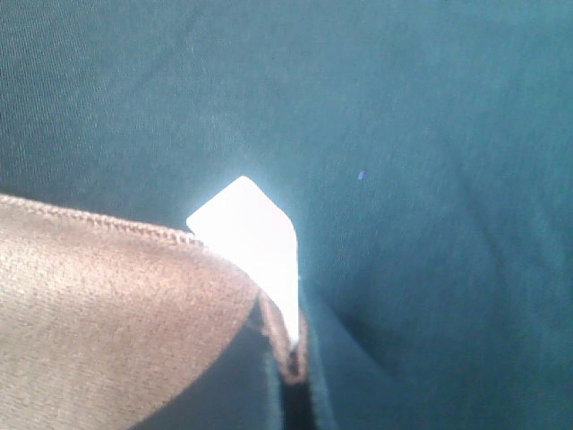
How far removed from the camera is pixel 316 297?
10.6cm

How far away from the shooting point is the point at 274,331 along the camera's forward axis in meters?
0.090

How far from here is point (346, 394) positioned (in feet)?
0.224

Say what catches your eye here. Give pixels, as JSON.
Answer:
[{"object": "white tag", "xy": [255, 236]}]

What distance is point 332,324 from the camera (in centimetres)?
9.2

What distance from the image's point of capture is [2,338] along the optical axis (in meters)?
0.111

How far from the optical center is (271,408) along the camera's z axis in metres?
0.064

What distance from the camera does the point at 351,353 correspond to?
82 millimetres

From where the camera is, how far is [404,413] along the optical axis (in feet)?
0.207

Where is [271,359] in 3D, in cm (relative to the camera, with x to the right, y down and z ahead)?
(-0.3, 2.8, 8.0)

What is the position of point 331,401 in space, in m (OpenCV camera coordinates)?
(0.007, 0.030, 0.066)
